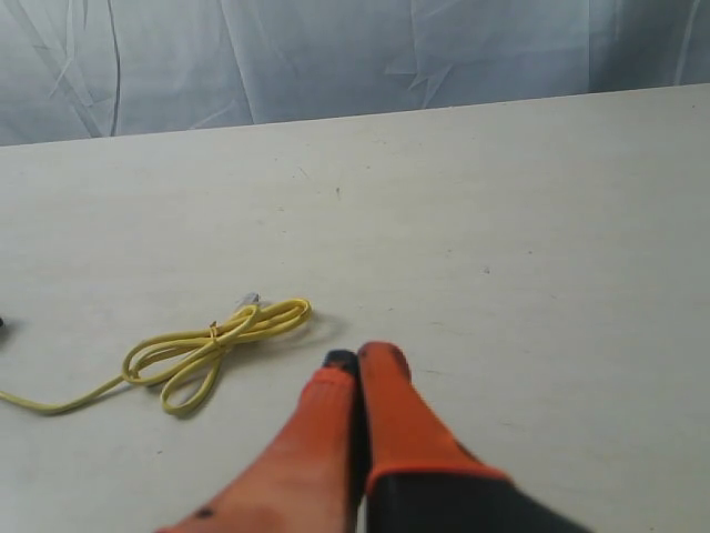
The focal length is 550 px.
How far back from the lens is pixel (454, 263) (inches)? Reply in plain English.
Measured from the camera, pixel (454, 263) is 16.6 inches away.
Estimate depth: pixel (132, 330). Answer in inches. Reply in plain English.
Pixel (132, 330) sits 16.0 inches from the camera.
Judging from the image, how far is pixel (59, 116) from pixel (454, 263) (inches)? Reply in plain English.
The distance from pixel (59, 116) to pixel (454, 263) is 28.5 inches.
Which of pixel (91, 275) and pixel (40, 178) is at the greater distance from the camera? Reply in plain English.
Checking pixel (91, 275) against pixel (40, 178), the farther from the camera turns out to be pixel (40, 178).
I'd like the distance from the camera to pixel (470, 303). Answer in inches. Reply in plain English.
The distance from the camera to pixel (470, 303) is 15.1 inches.
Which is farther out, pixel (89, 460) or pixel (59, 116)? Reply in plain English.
Looking at pixel (89, 460) and pixel (59, 116), the one further back is pixel (59, 116).
